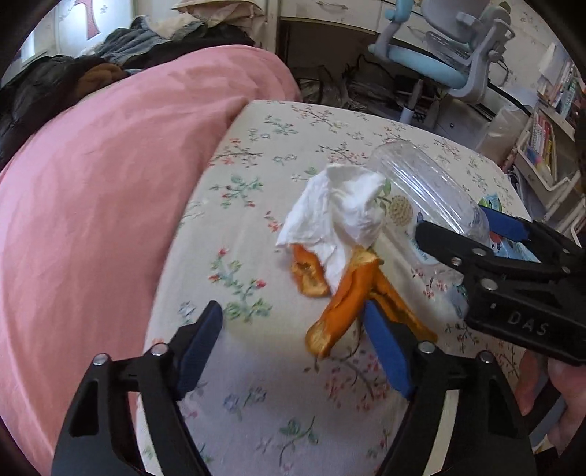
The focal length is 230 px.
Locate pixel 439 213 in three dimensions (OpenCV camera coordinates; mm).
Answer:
(91, -20, 118)

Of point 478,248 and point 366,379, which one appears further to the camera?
point 366,379

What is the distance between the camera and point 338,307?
111 millimetres

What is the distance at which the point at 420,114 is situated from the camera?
1.01m

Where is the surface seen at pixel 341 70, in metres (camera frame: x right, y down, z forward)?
(0.322, -1.152, 1.122)

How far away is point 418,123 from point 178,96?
1.16 m

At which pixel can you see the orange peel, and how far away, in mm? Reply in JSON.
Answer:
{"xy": [341, 304], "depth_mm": 112}

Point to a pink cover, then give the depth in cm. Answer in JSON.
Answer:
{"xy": [110, 190], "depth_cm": 13.0}

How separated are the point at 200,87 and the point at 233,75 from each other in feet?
0.31

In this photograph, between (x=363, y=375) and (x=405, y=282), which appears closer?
(x=363, y=375)

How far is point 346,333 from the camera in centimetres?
12.7

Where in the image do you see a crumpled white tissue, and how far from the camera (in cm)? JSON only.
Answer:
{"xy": [341, 215], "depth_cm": 12.2}

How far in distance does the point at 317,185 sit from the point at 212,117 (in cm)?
18.2

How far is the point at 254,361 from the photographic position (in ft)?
0.37

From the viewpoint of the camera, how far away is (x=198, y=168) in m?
0.19

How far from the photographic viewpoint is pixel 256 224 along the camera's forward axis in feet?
0.54

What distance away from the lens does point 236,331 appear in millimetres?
121

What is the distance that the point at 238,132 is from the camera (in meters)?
0.23

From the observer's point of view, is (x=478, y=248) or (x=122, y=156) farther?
(x=122, y=156)

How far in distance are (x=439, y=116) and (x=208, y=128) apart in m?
1.21
